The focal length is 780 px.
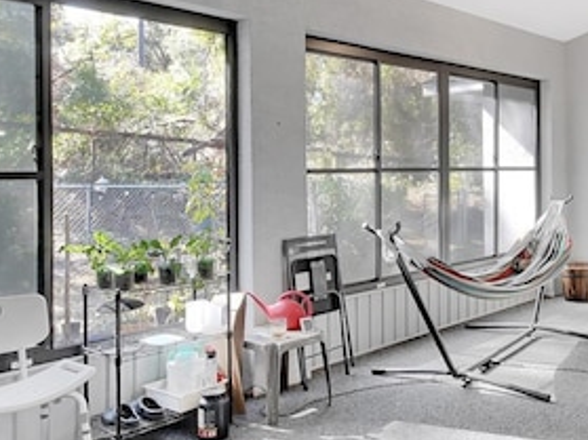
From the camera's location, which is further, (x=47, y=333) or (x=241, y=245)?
(x=241, y=245)

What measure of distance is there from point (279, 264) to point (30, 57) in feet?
5.65

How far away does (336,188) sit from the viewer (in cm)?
538

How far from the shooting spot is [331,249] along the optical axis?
16.3ft

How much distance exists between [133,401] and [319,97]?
231 cm

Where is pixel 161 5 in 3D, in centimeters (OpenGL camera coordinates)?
(-65, 109, -428)

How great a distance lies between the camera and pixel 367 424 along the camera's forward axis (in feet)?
12.8

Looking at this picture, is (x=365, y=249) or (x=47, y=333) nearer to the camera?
(x=47, y=333)

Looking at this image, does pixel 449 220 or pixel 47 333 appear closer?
pixel 47 333

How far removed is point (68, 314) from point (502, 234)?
14.6 feet

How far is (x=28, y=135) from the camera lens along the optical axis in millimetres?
3715

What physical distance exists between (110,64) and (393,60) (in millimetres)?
2370

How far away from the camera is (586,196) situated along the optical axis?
7469 millimetres

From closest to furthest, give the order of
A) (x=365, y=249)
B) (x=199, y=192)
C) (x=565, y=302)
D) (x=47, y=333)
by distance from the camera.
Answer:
(x=47, y=333), (x=199, y=192), (x=365, y=249), (x=565, y=302)

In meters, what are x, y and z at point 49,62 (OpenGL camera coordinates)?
(-1.05, 0.69, -3.78)

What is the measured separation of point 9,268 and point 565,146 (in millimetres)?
5644

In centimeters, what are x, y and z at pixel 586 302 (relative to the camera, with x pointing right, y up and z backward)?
(283, -79, -716)

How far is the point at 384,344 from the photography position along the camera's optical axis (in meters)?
5.62

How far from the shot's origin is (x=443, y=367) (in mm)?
4986

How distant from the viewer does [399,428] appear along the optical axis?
3817 mm

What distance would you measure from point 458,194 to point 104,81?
3.45m

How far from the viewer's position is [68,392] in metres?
3.16

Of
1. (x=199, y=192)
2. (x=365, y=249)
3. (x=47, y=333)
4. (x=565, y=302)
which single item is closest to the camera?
(x=47, y=333)
